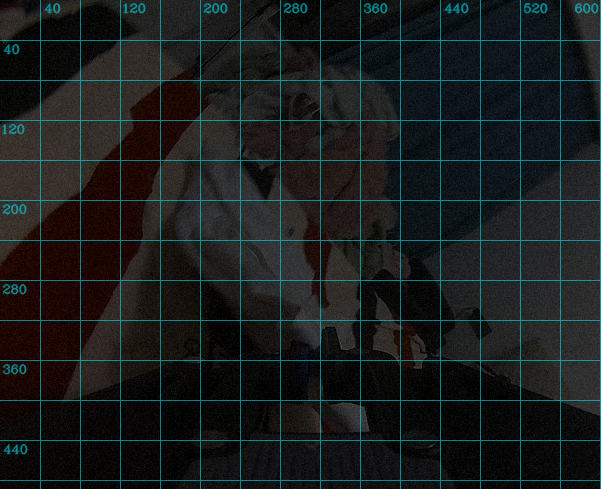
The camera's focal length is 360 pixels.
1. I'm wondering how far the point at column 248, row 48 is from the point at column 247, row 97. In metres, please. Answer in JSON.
{"result_m": 0.40}
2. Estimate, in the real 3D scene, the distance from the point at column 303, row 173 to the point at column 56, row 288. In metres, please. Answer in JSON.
{"result_m": 1.07}
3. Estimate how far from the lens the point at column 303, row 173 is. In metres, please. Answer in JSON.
{"result_m": 1.22}
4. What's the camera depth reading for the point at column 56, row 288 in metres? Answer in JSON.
{"result_m": 0.20}
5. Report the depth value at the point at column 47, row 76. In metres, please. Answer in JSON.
{"result_m": 0.26}
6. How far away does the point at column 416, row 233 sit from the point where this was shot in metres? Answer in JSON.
{"result_m": 2.23}
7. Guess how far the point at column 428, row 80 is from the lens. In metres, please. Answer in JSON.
{"result_m": 1.65}
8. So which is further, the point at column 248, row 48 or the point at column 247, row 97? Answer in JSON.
{"result": "point at column 248, row 48"}
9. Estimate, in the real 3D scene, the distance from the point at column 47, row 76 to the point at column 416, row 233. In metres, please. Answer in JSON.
{"result_m": 2.21}
